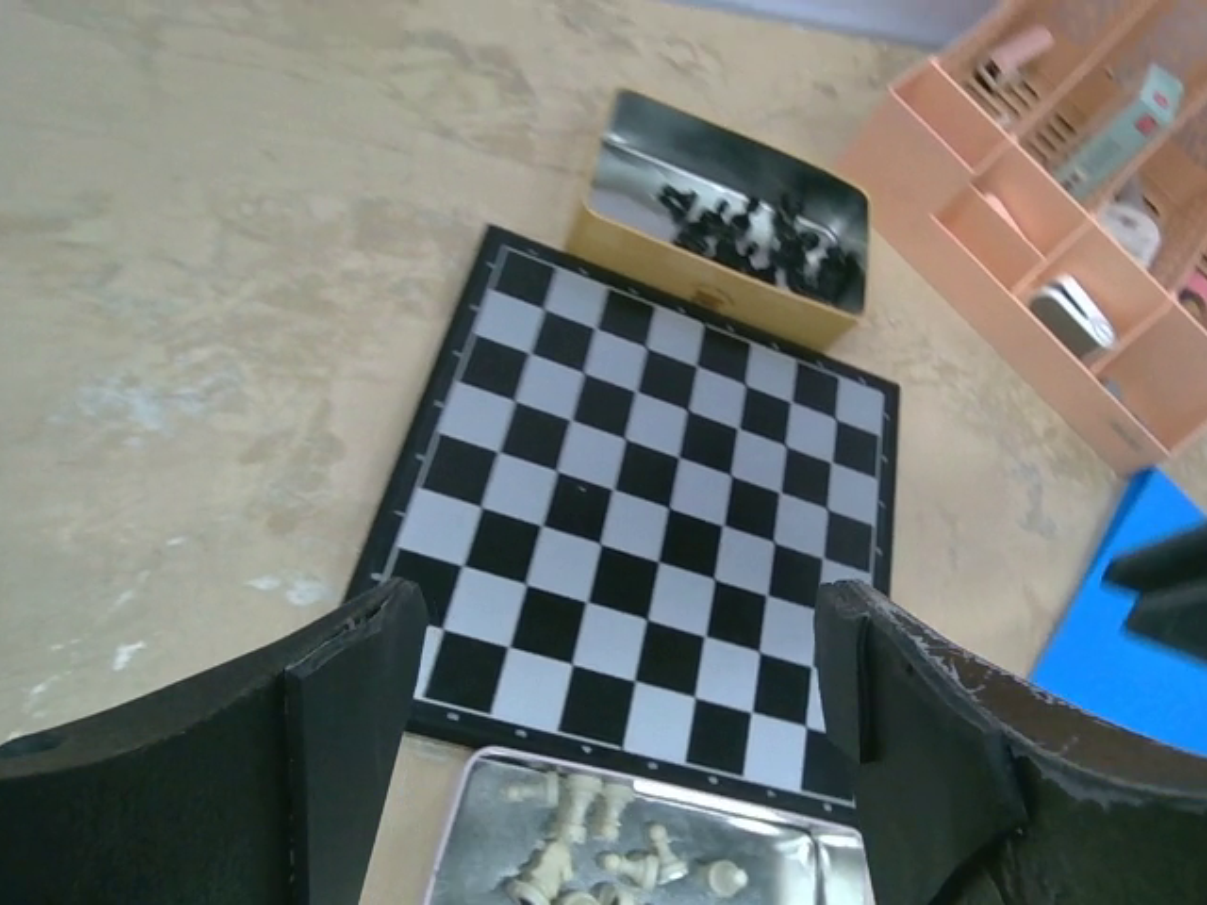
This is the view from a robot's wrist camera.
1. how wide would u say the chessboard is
27.9 cm.
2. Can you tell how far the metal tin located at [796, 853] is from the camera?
40.1 cm.
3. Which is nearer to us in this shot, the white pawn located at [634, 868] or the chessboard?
The white pawn.
